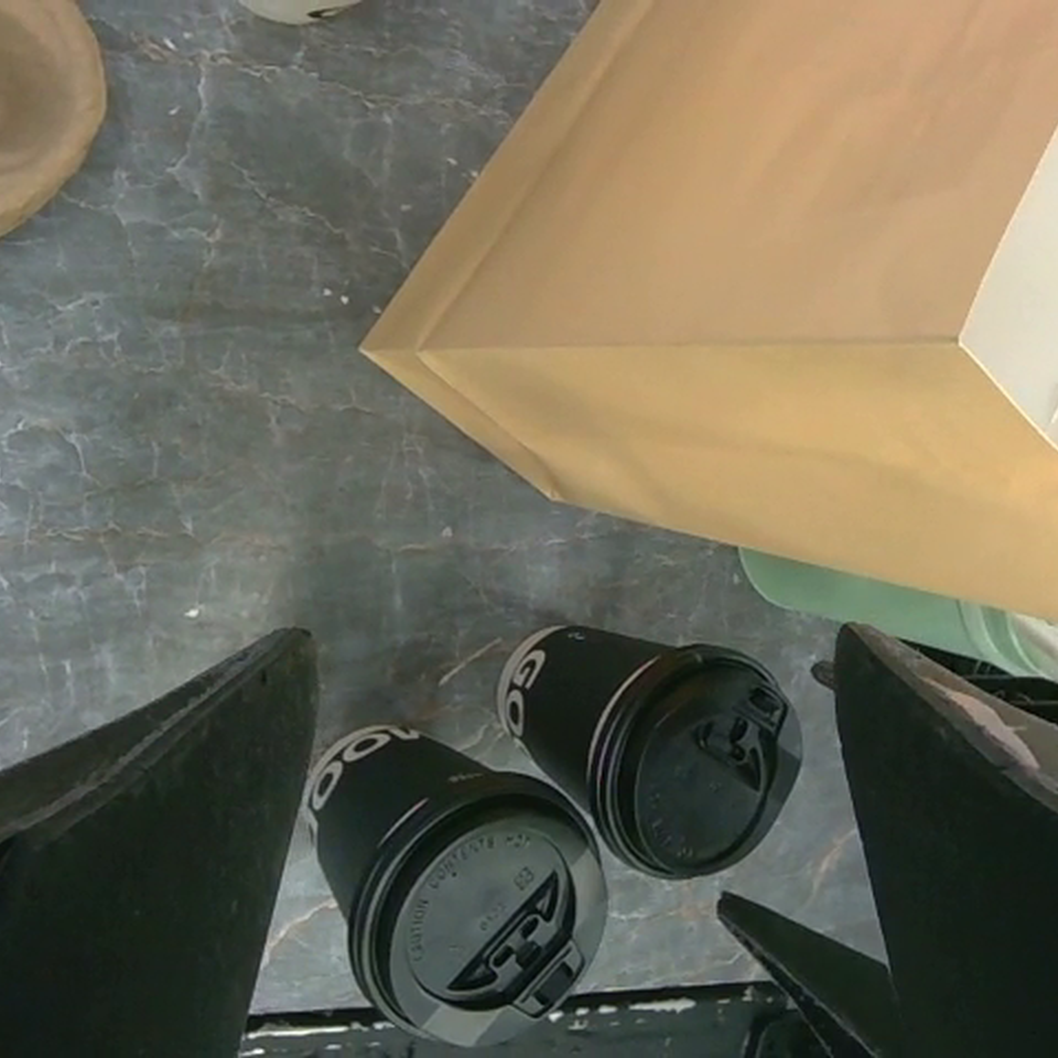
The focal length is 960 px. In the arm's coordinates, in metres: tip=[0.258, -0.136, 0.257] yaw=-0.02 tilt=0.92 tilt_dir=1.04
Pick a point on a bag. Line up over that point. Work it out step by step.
Bag: at (862, 296)
Spot straight below the gripper: (212, 519)
Offset right in the picture ≈ 0.064 m
Offset up in the picture ≈ 0.059 m
Picture right, in the arm's axes = (cos(yaw), sin(yaw)) = (cos(-0.02), sin(-0.02)) = (1.000, -0.020)
Picture up, in the arm's axes = (-sin(yaw), cos(yaw)) = (0.020, 1.000)
Move = offset right × picture right + offset up × picture up = 0.064 × (1.000, -0.020) + 0.059 × (0.020, 1.000) = (0.065, 0.058) m
Target = tip + move = (0.258, -0.136) + (0.065, 0.058) = (0.323, -0.078) m
Length of the move = √(0.065² + 0.058²) = 0.087 m
Lined up to begin with (within 0.02 m)? 0.087 ≥ 0.02, so no
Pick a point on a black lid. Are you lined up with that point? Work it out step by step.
Black lid: at (488, 920)
Spot straight below the gripper: (212, 519)
Offset right in the picture ≈ 0.055 m
Offset up in the picture ≈ -0.124 m
Picture right, in the arm's axes = (cos(yaw), sin(yaw)) = (cos(-0.02), sin(-0.02)) = (1.000, -0.020)
Picture up, in the arm's axes = (-sin(yaw), cos(yaw)) = (0.020, 1.000)
Move = offset right × picture right + offset up × picture up = 0.055 × (1.000, -0.020) + (-0.124) × (0.020, 1.000) = (0.053, -0.125) m
Target = tip + move = (0.258, -0.136) + (0.053, -0.125) = (0.311, -0.261) m
Length of the move = √(0.053² + (-0.125)²) = 0.136 m
Lined up (within 0.02 m)? 0.136 ≥ 0.02, so no
